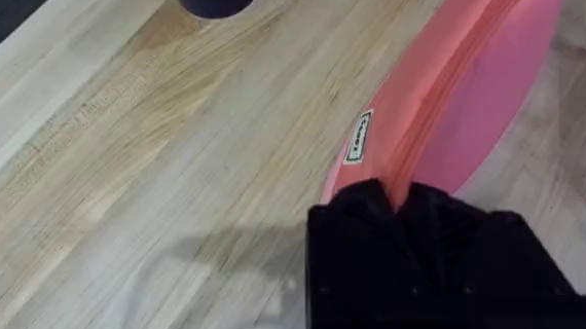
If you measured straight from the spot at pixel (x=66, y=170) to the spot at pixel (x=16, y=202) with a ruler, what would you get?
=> The direct distance between the spot at pixel (x=66, y=170) and the spot at pixel (x=16, y=202) works out to 0.042 metres.
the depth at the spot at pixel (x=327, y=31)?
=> The spot at pixel (x=327, y=31) is at a depth of 0.316 metres.
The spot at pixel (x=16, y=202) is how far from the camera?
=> From where the picture was taken, the spot at pixel (x=16, y=202) is about 0.286 metres away.
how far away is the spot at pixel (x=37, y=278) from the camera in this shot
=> The spot at pixel (x=37, y=278) appears at a camera distance of 0.270 metres.
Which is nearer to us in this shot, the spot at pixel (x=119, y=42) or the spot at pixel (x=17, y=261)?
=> In this photo, of the spot at pixel (x=119, y=42) and the spot at pixel (x=17, y=261), the one closer to the camera is the spot at pixel (x=17, y=261).
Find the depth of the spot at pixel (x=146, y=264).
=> Along the camera's viewing axis, the spot at pixel (x=146, y=264) is 0.270 metres out.
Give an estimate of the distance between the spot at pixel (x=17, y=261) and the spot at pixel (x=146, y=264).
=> A string stretched from the spot at pixel (x=17, y=261) to the spot at pixel (x=146, y=264) would measure 0.094 metres.
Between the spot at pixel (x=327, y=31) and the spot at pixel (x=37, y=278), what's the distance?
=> The estimated distance from the spot at pixel (x=37, y=278) to the spot at pixel (x=327, y=31) is 0.290 metres.
